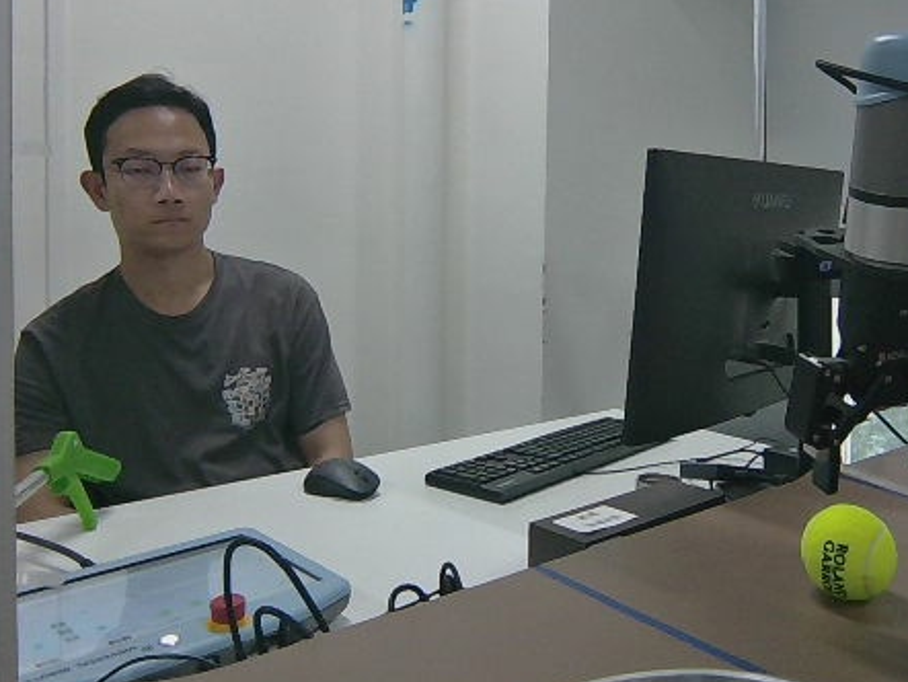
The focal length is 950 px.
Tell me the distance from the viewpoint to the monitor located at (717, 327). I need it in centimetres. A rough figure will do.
112 cm

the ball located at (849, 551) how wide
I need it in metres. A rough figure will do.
0.07 m

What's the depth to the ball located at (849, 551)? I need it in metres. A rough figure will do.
0.69 m

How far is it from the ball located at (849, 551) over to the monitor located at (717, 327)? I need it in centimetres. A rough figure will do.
45 cm

